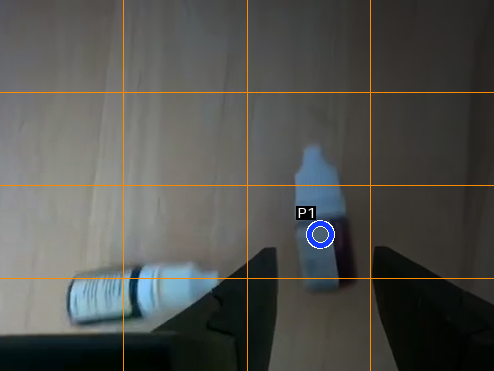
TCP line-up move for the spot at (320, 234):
Left by 0.1 centimetres, up by 0.5 centimetres.
